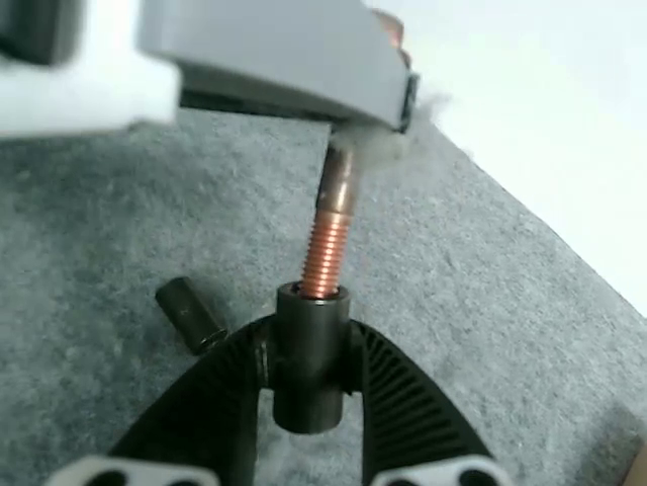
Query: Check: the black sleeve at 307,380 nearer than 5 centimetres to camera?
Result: No.
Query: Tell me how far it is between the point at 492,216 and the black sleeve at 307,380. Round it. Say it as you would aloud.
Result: Thirty-four centimetres.
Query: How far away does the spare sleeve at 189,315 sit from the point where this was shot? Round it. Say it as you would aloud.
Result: Twenty centimetres.
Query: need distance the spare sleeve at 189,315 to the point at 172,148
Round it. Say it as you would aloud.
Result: Twelve centimetres.
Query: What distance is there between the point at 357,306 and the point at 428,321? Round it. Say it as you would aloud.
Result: Five centimetres.
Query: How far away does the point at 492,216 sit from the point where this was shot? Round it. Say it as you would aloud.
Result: Forty-one centimetres.
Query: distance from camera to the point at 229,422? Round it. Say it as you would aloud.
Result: Nine centimetres.
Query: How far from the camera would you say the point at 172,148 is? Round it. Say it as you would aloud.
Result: Twenty-eight centimetres.
